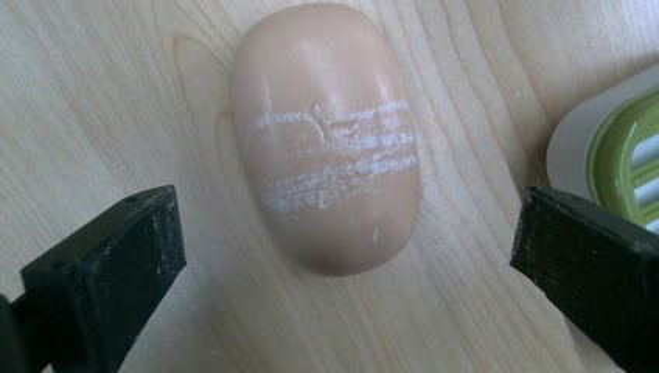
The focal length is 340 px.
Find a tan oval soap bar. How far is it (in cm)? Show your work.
Position in the image: (325, 117)
Endpoints: (243, 158), (411, 120)
Apparent span = sqrt((411 - 243)^2 + (158 - 120)^2) = 172 px
Real span: about 5.6 cm
Depth = focal length * real span / apparent span = 340 * 5.6 / 172 = 11.1 cm
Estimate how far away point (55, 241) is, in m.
0.127
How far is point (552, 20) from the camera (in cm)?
13.2
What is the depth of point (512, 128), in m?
0.137
